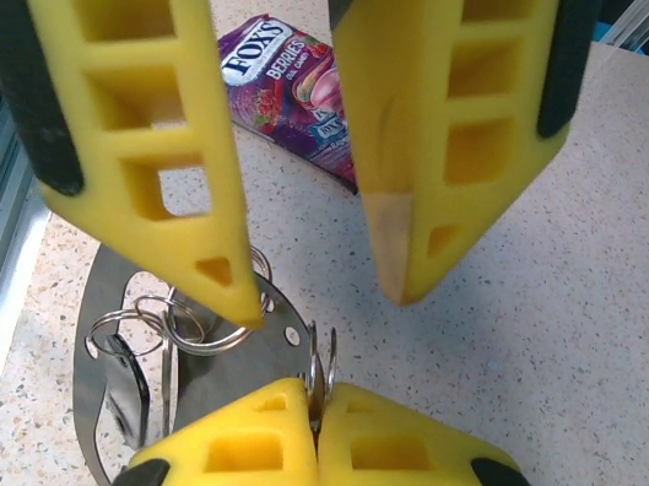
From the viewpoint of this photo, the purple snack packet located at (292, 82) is 36.7 cm away.
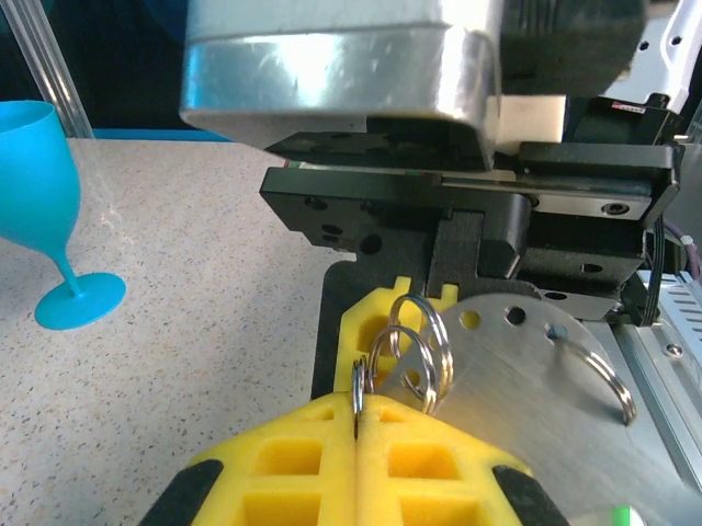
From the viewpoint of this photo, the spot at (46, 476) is 26.0 cm away.
